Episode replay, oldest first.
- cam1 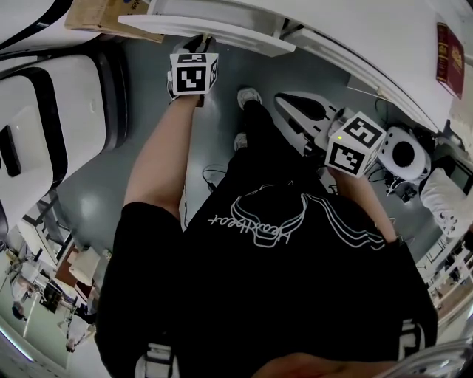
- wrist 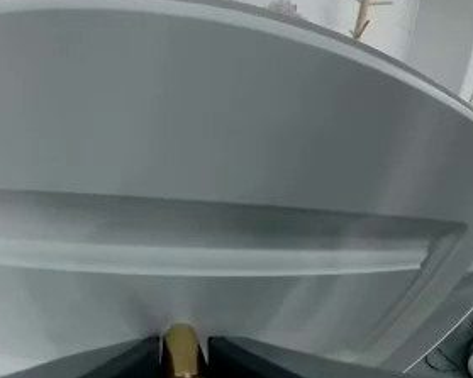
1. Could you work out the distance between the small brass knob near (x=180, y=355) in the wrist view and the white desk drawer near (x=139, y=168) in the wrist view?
75mm.
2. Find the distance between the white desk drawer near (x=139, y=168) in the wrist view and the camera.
75mm.
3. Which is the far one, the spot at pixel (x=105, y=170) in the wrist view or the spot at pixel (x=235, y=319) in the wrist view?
The spot at pixel (x=235, y=319) in the wrist view.
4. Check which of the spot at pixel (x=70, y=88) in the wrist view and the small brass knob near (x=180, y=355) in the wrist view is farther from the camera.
The small brass knob near (x=180, y=355) in the wrist view.
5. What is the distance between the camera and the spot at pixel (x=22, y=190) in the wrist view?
66mm.
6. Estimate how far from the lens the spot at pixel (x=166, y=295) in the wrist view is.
95mm.
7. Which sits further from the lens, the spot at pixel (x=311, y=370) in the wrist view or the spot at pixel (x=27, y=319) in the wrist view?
The spot at pixel (x=27, y=319) in the wrist view.
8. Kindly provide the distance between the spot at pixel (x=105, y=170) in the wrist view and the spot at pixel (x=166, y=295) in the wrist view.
57mm.
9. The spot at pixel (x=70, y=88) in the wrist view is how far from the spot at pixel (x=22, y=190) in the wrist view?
38mm.
